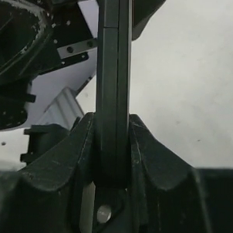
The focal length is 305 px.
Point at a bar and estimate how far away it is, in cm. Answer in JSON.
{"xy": [117, 14], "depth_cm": 11.4}
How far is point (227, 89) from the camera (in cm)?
46.6
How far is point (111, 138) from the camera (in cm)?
10.9
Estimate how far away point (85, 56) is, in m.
0.269
